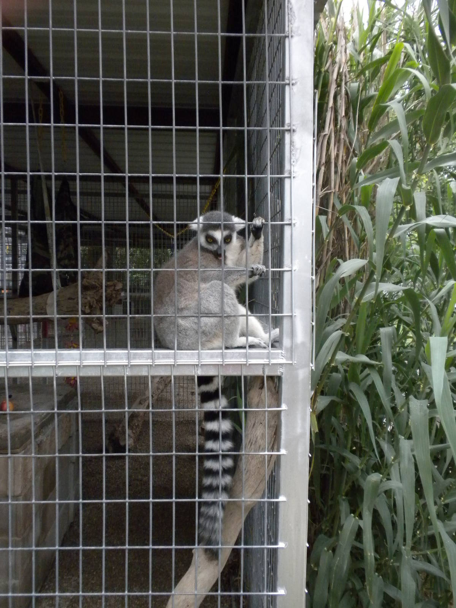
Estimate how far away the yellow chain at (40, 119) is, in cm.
408.0
